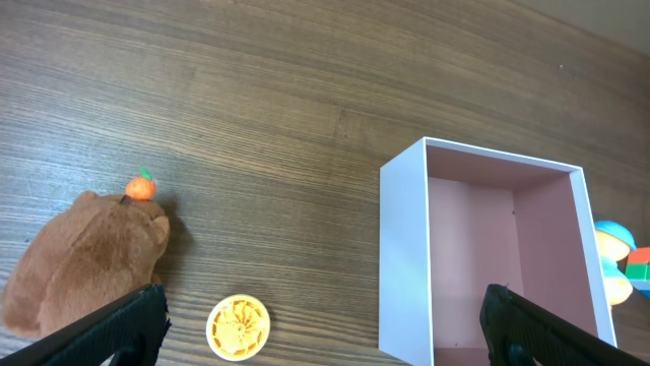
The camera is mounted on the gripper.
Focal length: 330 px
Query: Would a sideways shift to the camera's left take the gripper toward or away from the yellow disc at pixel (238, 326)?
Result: toward
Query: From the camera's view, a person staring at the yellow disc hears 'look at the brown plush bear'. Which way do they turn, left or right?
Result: left
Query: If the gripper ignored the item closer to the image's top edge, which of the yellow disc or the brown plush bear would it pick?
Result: the yellow disc
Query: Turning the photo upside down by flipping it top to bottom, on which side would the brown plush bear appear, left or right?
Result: left
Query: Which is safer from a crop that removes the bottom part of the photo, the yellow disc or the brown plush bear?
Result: the brown plush bear
